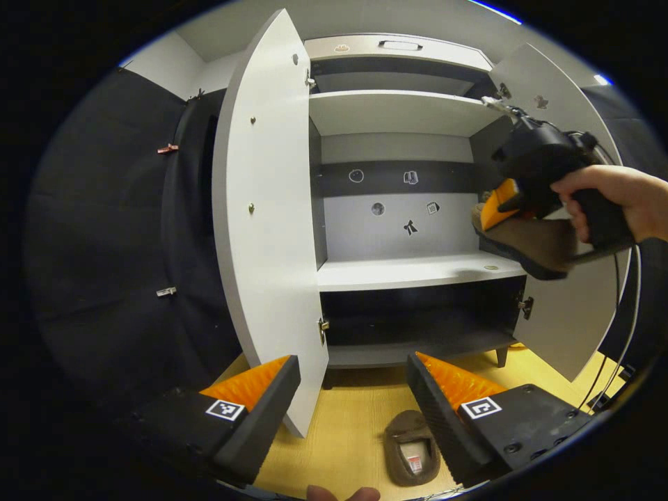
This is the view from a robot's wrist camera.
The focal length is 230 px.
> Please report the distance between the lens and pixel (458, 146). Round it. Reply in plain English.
From the lens, pixel (458, 146) is about 57 centimeters away.
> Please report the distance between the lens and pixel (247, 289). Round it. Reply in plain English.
From the lens, pixel (247, 289) is about 17 centimeters away.
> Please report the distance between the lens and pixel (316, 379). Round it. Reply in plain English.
From the lens, pixel (316, 379) is about 33 centimeters away.
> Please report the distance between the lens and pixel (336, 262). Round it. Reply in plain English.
From the lens, pixel (336, 262) is about 60 centimeters away.
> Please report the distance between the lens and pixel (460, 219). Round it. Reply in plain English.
From the lens, pixel (460, 219) is about 61 centimeters away.
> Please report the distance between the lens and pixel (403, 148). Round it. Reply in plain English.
From the lens, pixel (403, 148) is about 60 centimeters away.
